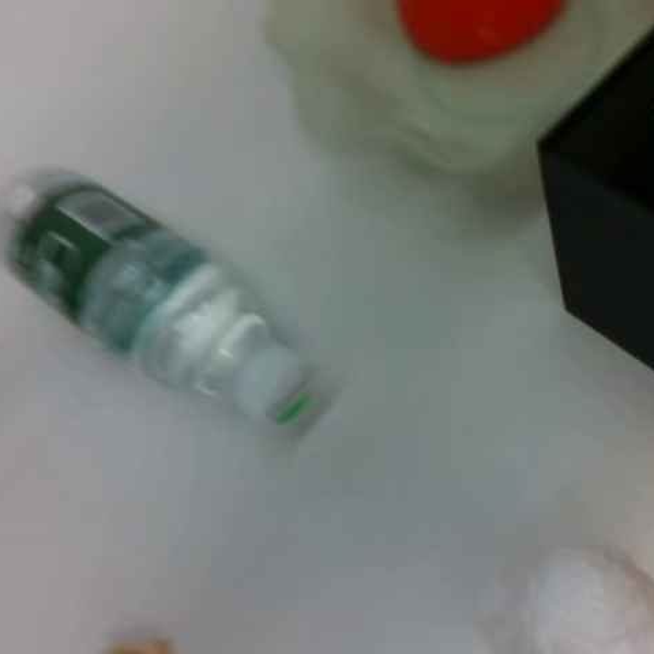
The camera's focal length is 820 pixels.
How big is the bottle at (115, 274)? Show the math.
Physical size ≈ 17.7 cm
Opposite edges: (2, 203), (326, 407)
Size in pixels = √((326 − 2)² + (407 − 203)²) = 383 px
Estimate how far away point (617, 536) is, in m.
0.297
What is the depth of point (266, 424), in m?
0.355
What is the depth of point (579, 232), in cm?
27.6
